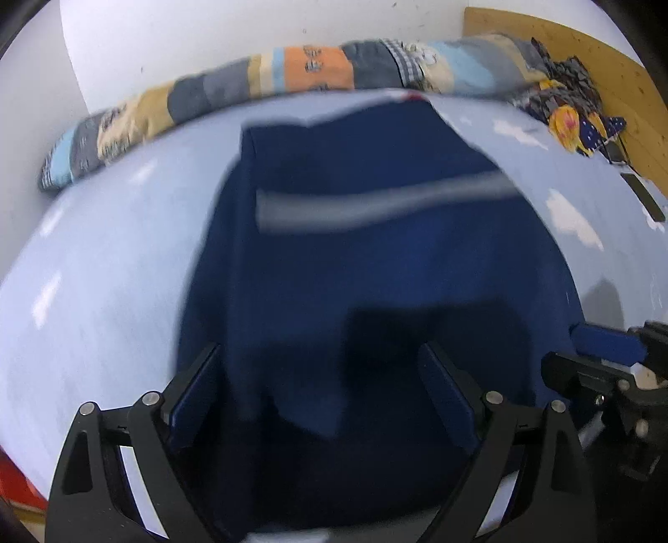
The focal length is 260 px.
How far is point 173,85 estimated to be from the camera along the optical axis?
0.429 m

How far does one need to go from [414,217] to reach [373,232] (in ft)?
0.083

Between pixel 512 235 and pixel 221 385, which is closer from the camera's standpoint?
pixel 221 385

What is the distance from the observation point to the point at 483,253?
11.1 cm

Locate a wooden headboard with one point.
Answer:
(585, 50)

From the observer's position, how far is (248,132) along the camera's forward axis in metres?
0.175

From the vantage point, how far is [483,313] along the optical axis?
96 mm

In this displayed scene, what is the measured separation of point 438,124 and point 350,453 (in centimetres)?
25.7

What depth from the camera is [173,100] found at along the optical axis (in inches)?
16.93

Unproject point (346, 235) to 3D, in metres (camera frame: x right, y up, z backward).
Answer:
(0.012, 0.018, -0.117)

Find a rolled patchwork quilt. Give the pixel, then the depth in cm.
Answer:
(292, 79), 46.1 cm

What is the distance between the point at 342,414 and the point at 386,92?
62.6cm

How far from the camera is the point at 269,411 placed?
3.19 inches

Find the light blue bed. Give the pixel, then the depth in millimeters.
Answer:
(105,259), 205 millimeters

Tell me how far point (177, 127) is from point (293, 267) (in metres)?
0.638

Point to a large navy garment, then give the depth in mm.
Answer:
(376, 259), 109 mm

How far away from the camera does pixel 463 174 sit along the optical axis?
149 millimetres

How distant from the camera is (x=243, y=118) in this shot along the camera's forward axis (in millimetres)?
430

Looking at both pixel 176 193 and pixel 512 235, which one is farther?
pixel 176 193

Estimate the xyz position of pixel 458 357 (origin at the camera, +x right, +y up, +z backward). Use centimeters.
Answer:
(5.4, -3.3, -8.8)

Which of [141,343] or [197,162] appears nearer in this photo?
[141,343]
